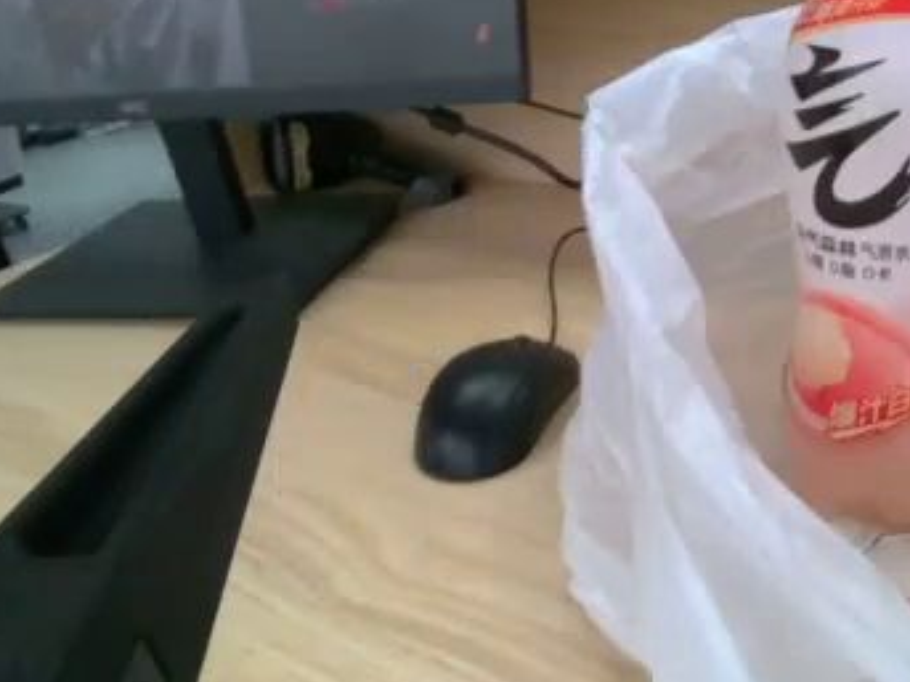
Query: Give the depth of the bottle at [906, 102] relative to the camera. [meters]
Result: about 0.232 meters
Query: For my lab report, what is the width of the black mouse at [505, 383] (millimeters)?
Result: about 52 millimeters
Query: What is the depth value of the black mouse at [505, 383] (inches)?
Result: about 14.5 inches
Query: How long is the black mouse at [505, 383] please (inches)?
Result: about 2.9 inches
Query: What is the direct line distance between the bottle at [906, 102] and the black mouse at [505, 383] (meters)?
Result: about 0.198 meters
